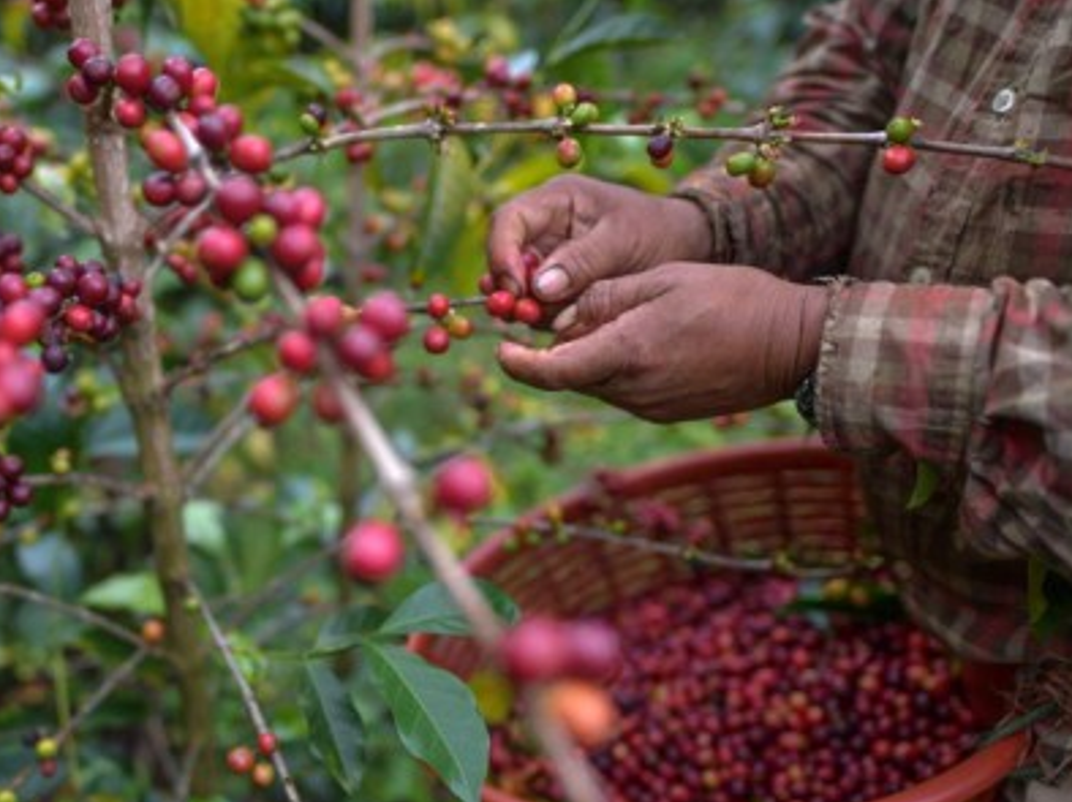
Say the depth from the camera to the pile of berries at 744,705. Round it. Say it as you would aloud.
eighty-nine centimetres

